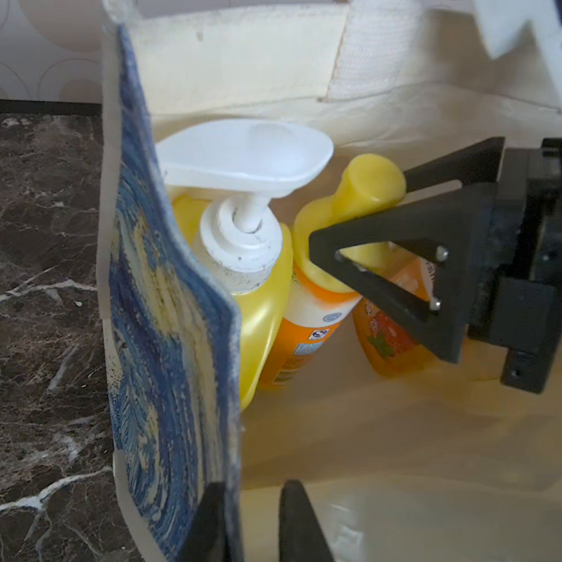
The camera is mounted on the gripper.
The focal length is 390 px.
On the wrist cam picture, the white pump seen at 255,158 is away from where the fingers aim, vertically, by 67 mm up.
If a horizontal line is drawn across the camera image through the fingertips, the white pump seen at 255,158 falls above it.
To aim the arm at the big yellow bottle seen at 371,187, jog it 53 mm to the right and 45 mm up.
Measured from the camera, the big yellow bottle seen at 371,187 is 173 mm away.
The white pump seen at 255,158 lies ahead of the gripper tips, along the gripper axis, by 55 mm.
